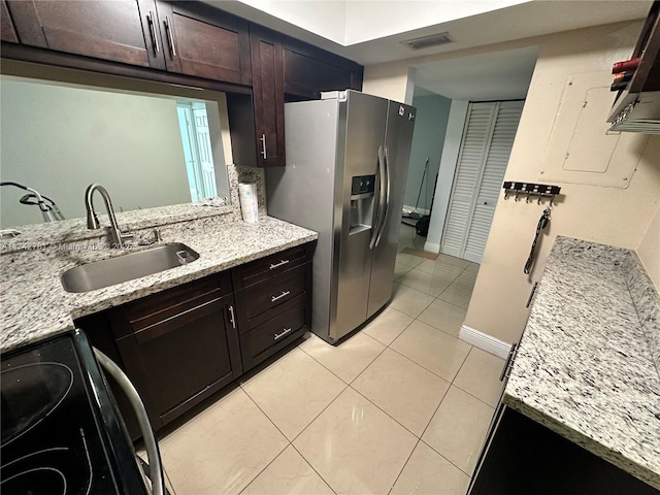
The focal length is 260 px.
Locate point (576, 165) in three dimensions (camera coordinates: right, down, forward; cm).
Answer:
(146, -48, 154)

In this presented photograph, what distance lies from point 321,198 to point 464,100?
2742 millimetres

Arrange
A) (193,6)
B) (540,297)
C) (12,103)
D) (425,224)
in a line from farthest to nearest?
(425,224)
(12,103)
(193,6)
(540,297)

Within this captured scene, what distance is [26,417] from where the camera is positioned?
62 cm

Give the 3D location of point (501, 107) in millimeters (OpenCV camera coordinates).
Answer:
(1998, -1626, 3035)

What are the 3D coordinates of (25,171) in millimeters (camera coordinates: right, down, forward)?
(-2554, -635, 2186)

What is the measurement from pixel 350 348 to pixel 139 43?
2226mm

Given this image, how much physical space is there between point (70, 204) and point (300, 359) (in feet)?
8.34

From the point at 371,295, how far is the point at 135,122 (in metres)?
3.00

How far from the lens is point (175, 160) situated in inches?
119

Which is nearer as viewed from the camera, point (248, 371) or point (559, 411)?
point (559, 411)

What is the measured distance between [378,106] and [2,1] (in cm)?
163

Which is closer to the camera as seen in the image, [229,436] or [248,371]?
[229,436]

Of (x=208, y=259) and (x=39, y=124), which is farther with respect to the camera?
(x=39, y=124)

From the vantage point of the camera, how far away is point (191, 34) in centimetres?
129

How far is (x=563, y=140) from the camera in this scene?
1.55 metres

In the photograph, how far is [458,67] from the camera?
203cm

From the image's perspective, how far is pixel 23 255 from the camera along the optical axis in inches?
50.6

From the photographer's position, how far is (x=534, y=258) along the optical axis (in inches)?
70.4

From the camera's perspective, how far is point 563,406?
0.61 m

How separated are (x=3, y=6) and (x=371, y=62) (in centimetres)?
208

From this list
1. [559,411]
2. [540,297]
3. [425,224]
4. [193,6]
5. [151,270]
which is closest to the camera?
[559,411]

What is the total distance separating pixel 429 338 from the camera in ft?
7.45
